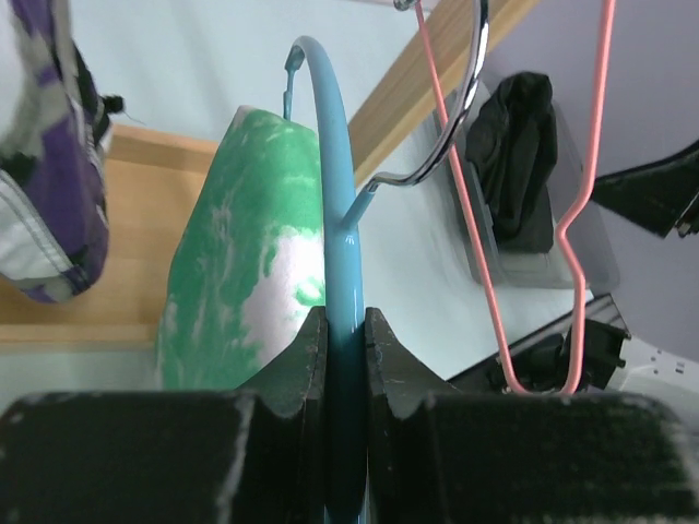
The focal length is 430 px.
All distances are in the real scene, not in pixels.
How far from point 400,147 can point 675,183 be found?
433mm

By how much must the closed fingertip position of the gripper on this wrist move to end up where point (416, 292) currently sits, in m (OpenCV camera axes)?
(0.097, 0.022, 0.493)

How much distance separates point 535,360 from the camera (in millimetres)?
659

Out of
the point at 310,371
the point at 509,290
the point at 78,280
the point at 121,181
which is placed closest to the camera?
the point at 310,371

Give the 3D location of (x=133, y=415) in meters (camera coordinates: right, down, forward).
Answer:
(-0.017, 0.012, 0.033)

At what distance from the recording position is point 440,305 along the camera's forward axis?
656 millimetres

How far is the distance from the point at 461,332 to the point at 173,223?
438mm

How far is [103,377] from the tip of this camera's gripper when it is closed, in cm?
37.3

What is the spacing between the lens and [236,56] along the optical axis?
631mm

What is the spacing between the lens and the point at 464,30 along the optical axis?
0.23m

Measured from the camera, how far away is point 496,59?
950mm

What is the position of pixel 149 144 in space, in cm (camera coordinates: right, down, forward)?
(-22.9, -13.5, 47.4)

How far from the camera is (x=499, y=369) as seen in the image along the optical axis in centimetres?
66.1

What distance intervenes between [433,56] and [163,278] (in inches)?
14.37

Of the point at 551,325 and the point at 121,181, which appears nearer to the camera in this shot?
the point at 121,181

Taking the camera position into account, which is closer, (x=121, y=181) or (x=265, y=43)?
(x=121, y=181)

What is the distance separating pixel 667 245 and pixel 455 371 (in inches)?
19.28

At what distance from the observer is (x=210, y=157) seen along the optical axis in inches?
20.15

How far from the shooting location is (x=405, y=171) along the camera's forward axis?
2.356ft

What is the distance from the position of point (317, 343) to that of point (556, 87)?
94.1 cm

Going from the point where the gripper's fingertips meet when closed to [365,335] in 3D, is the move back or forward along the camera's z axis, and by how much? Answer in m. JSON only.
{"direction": "back", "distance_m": 0.033}

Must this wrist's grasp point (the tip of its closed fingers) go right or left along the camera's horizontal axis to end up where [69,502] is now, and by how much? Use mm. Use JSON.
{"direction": "left", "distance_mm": 18}

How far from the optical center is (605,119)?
31.35 inches

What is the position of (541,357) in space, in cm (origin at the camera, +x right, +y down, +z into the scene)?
(29.0, 14.2, 65.5)

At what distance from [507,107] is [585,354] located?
0.39 m

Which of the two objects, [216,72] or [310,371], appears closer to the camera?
[310,371]

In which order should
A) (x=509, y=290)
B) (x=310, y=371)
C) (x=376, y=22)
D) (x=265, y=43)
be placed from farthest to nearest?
(x=376, y=22) → (x=509, y=290) → (x=265, y=43) → (x=310, y=371)
